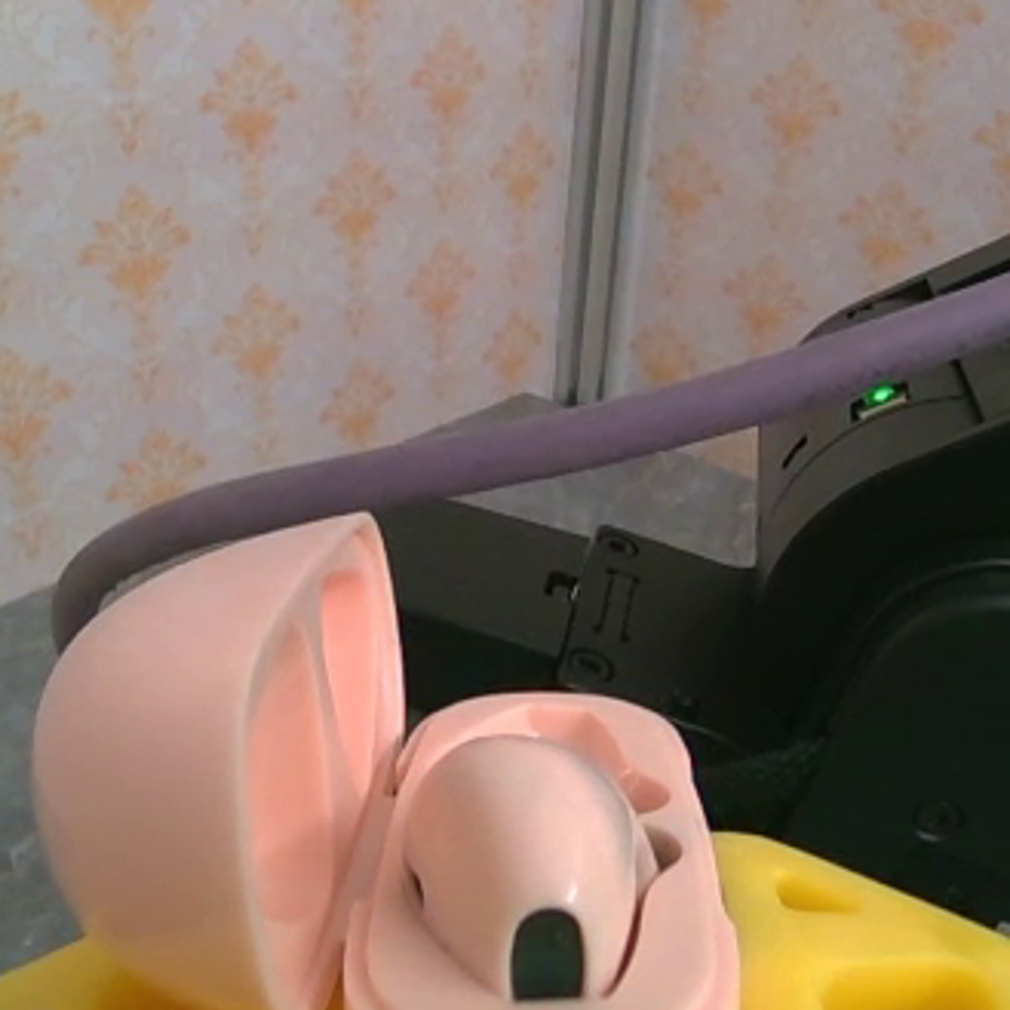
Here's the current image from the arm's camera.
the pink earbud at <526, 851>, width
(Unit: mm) ~13 mm
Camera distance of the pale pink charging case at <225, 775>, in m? ~0.055 m
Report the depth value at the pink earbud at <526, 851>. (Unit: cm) ~5.8 cm
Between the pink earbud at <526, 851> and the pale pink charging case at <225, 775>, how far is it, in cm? ~1.5 cm
